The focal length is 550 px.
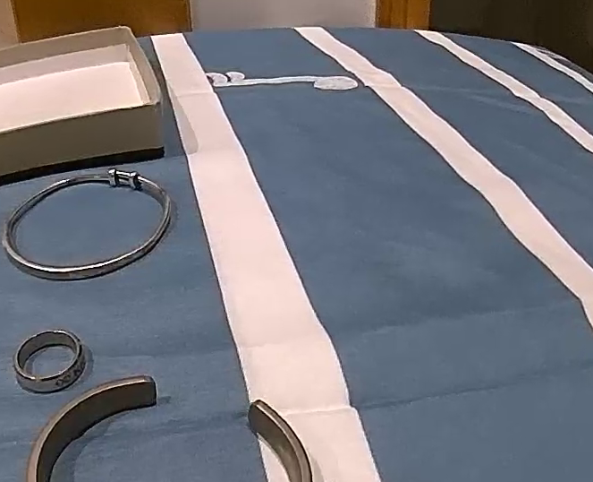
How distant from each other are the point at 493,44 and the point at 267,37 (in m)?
0.26

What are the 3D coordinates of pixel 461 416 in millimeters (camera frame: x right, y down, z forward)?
(50, 48, 151)

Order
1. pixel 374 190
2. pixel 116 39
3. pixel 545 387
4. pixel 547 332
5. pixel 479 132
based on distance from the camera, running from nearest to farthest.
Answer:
pixel 545 387
pixel 547 332
pixel 374 190
pixel 479 132
pixel 116 39

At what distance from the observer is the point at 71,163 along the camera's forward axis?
0.835ft

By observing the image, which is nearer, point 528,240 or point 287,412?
point 287,412

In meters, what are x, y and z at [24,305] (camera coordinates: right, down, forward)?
(-0.093, 0.020, 0.174)

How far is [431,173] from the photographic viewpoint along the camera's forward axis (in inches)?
10.73

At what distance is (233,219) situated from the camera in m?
0.22

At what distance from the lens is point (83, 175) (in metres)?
0.24

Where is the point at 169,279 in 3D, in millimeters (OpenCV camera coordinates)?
(-44, 13, 190)

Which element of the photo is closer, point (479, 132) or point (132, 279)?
point (132, 279)

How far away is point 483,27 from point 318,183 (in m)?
0.85

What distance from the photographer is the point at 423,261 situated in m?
0.21

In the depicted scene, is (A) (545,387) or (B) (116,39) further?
(B) (116,39)

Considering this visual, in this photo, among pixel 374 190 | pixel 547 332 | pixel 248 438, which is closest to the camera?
pixel 248 438

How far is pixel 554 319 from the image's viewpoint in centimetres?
19.1

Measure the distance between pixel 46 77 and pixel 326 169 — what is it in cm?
24.7

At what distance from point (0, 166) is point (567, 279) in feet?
0.84

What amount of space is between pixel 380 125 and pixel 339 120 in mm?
24

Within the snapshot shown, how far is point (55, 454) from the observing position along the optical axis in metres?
0.12

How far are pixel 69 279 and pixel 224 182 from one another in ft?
0.29

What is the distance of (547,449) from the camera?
0.14 meters

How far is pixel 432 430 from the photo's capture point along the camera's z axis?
0.478 ft
